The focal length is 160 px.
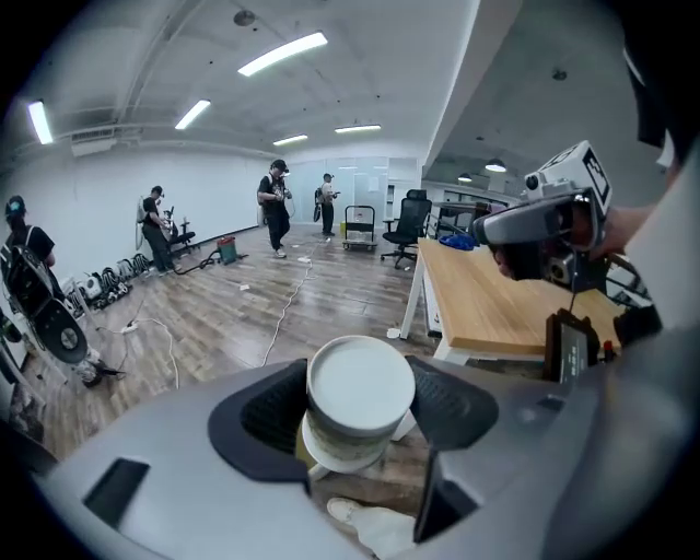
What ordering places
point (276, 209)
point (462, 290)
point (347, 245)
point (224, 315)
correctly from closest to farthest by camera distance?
point (462, 290) → point (224, 315) → point (276, 209) → point (347, 245)

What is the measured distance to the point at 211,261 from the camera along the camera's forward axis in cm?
254.8

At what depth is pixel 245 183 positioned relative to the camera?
15.194 feet

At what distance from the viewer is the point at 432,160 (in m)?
3.559

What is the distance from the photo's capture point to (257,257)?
108.38 inches

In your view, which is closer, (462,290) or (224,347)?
(462,290)

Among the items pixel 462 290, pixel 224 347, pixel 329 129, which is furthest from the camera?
pixel 329 129

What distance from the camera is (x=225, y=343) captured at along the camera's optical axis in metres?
1.071

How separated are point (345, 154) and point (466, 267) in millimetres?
5897

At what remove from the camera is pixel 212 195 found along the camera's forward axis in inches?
146.86

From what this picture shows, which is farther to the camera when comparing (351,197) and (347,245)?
(351,197)

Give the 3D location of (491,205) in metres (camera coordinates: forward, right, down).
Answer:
(0.814, 0.888, -0.470)

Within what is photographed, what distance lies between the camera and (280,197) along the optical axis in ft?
7.545

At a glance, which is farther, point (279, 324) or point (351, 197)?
point (351, 197)

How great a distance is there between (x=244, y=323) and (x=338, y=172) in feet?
18.069

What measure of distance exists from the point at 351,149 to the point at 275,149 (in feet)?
9.058

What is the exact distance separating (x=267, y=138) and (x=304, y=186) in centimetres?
213.3

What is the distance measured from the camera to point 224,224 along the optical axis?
4378 mm

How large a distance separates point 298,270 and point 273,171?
1.637 m

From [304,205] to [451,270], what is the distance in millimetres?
6285

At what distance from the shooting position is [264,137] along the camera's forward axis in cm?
401.1

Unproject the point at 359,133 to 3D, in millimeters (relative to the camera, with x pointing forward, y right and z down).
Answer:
(4244, 233, -4595)

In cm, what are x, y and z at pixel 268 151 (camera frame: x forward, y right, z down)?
(451.0, -287.6, -440.0)
